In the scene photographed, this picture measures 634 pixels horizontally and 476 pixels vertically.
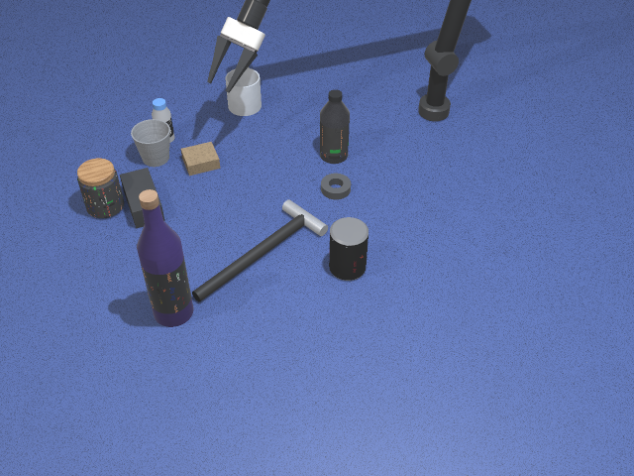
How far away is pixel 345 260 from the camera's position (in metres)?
1.43

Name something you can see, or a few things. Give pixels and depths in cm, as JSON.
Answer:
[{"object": "can", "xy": [348, 248], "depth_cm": 140.9}, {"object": "jar", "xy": [100, 187], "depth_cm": 153.2}]

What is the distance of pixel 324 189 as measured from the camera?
1.64 metres

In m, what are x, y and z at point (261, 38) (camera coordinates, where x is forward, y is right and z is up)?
(1.546, -0.115, 0.412)

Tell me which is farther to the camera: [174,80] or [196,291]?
[174,80]

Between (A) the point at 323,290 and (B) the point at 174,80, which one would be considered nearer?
(A) the point at 323,290

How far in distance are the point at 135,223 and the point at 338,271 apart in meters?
0.44

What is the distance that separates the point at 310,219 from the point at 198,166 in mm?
305

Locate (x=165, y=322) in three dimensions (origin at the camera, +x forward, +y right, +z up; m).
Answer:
(1.394, -0.281, -0.157)

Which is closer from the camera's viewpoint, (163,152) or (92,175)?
(92,175)

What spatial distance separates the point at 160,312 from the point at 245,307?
0.526 ft

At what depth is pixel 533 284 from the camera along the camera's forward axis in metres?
1.48

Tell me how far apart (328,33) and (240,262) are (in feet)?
2.95

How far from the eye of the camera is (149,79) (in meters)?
1.95

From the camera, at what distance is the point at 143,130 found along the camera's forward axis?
1709 mm

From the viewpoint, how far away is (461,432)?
1254 mm

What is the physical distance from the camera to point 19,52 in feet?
6.67

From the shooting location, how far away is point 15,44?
2.06 metres
